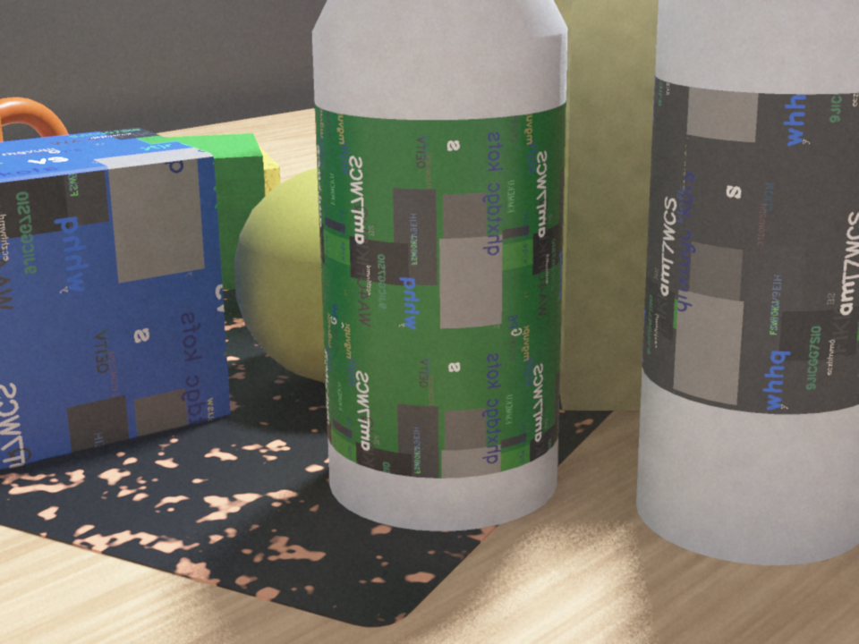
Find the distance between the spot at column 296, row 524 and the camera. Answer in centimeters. It's roughly 33.3cm from the lens.
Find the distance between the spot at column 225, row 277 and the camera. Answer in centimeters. It's roughly 53.6cm from the lens.
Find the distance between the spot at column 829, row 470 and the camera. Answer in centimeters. It's roughly 30.6cm from the lens.
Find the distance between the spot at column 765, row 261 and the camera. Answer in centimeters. It's roughly 28.9cm from the lens.
